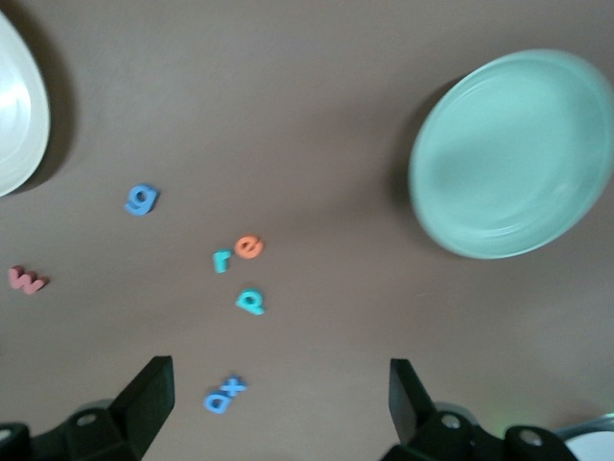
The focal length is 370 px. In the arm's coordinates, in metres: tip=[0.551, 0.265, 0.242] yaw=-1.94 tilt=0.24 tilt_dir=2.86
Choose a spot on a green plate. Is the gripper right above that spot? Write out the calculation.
Green plate: pixel (513, 154)
Going straight down, the gripper lands at: (290, 208)
Offset right in the image ≈ 0.227 m
Offset up in the image ≈ 0.054 m
Image right, in the arm's axes = (cos(yaw), sin(yaw)) = (cos(-1.94), sin(-1.94)) = (-0.361, -0.933)
Image up, in the arm's axes = (-sin(yaw), cos(yaw)) = (0.933, -0.361)
Move = offset right · image right + offset up · image up = 0.227 · (-0.361, -0.933) + 0.054 · (0.933, -0.361) = (-0.032, -0.231) m
Target = tip + move = (0.551, 0.265) + (-0.032, -0.231) = (0.519, 0.034) m
Distance to move = √((-0.032)² + (-0.231)²) = 0.233 m
Lined up (within 0.02 m)? 0.233 ≥ 0.02, so no
